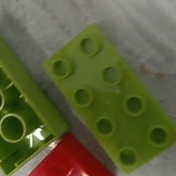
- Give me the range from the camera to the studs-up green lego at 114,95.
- ~0.131 m
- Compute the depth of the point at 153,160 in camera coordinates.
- ~0.142 m
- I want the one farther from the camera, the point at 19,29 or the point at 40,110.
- The point at 19,29
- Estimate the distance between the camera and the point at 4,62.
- ~0.130 m
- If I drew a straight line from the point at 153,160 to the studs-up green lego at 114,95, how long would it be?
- ~0.037 m
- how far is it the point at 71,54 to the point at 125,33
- ~0.027 m
